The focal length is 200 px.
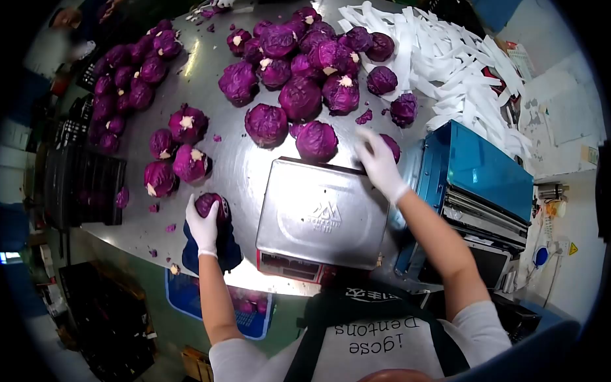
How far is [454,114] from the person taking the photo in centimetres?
53.2

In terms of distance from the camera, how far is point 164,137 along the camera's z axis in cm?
50.7

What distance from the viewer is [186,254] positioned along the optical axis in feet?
1.86

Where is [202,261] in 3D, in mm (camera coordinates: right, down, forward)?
(-248, 170, 421)

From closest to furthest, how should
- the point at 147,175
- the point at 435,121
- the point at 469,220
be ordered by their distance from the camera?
the point at 469,220
the point at 147,175
the point at 435,121

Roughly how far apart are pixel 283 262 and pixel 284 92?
45.0cm

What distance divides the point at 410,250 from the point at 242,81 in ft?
2.28

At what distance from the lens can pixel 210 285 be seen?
38.1cm

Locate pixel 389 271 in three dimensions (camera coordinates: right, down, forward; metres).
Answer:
(0.252, 0.243, 0.537)

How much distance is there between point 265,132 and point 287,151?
0.11 m

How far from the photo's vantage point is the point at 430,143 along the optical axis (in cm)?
53.9

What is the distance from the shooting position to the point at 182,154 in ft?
1.62

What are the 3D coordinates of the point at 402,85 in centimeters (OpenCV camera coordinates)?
(31.8, -34.6, 54.0)

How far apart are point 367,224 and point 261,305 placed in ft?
2.69

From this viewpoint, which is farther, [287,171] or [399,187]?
[287,171]

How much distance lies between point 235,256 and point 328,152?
39.6 centimetres

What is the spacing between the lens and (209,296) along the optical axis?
0.36m

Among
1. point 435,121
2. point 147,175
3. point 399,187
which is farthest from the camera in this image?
point 435,121

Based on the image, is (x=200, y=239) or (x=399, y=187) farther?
(x=200, y=239)

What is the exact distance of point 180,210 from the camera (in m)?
0.57

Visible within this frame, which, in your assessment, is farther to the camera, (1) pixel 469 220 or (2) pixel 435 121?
(2) pixel 435 121

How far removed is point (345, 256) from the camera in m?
0.45

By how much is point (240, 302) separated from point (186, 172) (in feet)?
2.59
